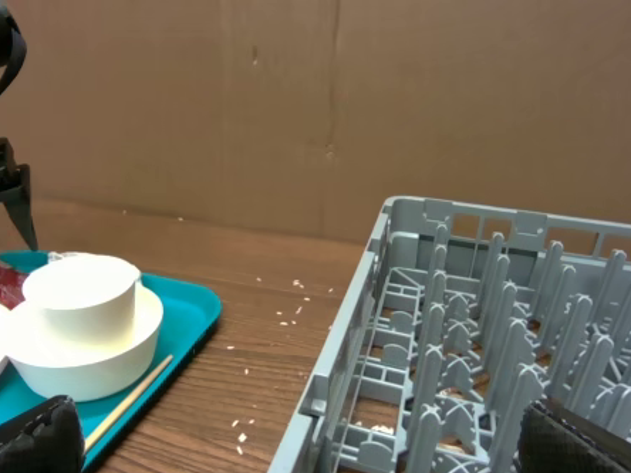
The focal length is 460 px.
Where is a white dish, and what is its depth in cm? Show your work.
Pixel: (77, 290)
Opposite edges: (24, 292), (134, 304)
Size in pixels = √((134 − 24)² + (304 − 292)²) = 111 px
Physical size ≈ 7.4 cm
Distance from the camera = focal length × physical size ÷ size in pixels = 460 × 7.4 ÷ 111 = 30.7 cm
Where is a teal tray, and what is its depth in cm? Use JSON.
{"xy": [191, 300], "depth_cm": 47.6}
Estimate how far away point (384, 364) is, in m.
0.39
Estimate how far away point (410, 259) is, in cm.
50.1
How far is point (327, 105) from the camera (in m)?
0.57
